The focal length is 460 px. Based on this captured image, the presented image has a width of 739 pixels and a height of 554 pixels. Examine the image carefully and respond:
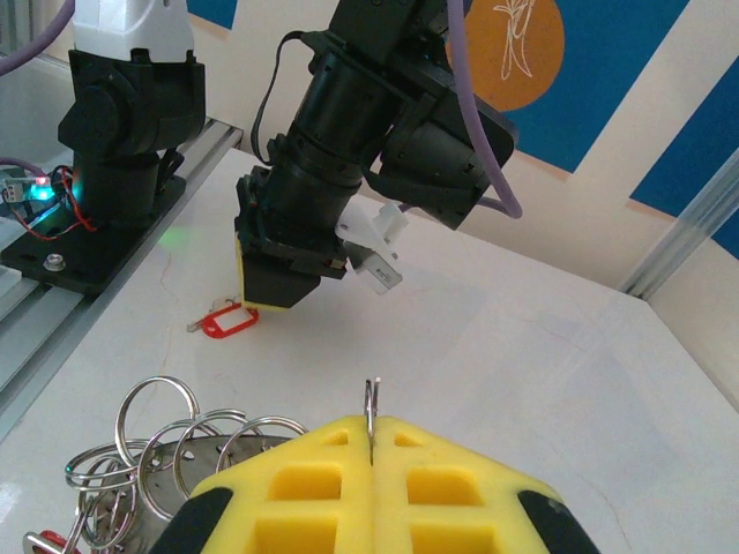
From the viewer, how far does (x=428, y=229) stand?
649 mm

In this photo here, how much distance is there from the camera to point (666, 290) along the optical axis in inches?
30.30

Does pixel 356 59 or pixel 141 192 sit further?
pixel 141 192

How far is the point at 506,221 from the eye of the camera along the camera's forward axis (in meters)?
0.75

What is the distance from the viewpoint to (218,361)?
0.32 metres

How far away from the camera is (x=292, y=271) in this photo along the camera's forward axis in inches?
12.63

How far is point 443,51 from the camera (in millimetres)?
253

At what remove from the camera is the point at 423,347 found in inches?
16.81

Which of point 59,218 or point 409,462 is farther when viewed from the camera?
point 59,218

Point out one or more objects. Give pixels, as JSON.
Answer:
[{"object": "thin split ring", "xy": [372, 398]}, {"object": "keyring", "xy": [173, 444]}]

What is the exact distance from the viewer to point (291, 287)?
330mm

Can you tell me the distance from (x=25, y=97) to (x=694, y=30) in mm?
835

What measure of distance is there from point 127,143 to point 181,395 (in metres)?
0.18

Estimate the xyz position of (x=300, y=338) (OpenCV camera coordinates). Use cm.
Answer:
(-5.5, 5.1, 37.3)

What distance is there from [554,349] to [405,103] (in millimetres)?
374

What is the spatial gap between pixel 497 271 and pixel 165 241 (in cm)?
42.0

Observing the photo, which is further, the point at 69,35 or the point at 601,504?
the point at 69,35

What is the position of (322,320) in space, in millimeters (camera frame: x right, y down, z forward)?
(-39, 38, 402)
